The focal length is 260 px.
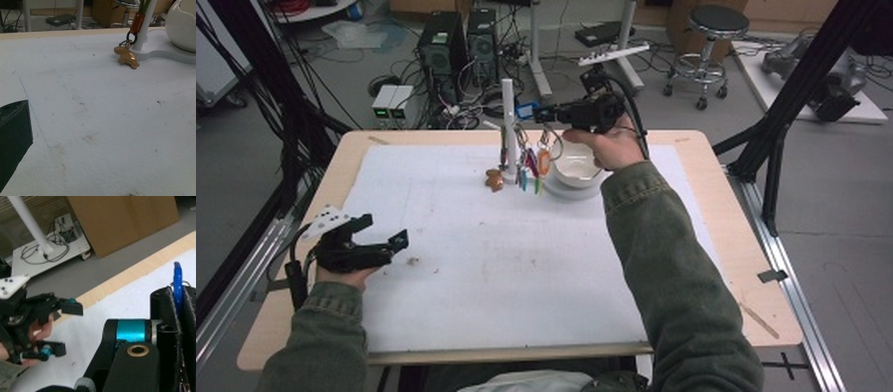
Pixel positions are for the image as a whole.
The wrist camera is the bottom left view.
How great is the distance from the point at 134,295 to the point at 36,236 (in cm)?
174.1

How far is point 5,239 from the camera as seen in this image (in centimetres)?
247.3

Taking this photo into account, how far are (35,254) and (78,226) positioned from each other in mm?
436

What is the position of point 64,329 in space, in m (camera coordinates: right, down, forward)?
(-0.068, 0.077, 0.579)

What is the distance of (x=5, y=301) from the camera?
40.3 cm

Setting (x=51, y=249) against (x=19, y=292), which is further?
(x=51, y=249)

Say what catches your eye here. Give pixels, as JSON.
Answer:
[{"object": "blue tag", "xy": [177, 283]}]

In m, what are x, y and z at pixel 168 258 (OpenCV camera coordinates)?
(0.179, -0.091, 0.641)

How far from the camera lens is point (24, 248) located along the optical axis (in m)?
2.48

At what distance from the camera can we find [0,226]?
7.886ft

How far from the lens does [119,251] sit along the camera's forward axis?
1.97 meters

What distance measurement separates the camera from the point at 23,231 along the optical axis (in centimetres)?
247.1

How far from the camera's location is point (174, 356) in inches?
3.08

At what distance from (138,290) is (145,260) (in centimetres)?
13.6

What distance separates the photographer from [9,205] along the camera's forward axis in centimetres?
233.3

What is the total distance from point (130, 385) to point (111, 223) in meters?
1.91

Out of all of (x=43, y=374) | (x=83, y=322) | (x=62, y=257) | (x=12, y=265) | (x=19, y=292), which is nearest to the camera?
(x=19, y=292)

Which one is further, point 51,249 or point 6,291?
point 51,249
